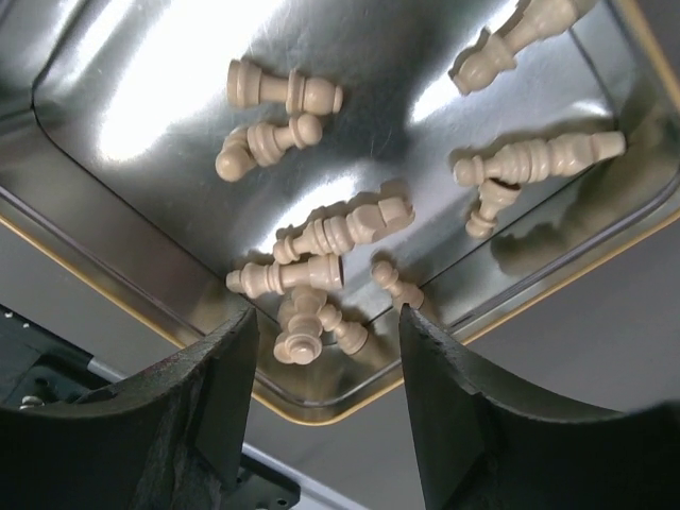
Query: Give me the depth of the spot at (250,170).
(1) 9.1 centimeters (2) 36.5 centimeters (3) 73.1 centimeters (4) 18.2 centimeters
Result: (4)
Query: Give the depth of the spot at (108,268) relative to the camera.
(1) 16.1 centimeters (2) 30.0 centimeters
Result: (1)
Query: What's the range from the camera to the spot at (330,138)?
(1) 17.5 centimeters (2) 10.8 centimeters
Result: (1)
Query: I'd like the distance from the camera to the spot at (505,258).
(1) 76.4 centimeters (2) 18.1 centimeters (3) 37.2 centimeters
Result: (2)
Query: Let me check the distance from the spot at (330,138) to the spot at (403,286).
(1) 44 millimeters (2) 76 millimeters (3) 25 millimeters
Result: (2)
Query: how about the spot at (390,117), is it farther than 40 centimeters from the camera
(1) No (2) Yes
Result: (1)
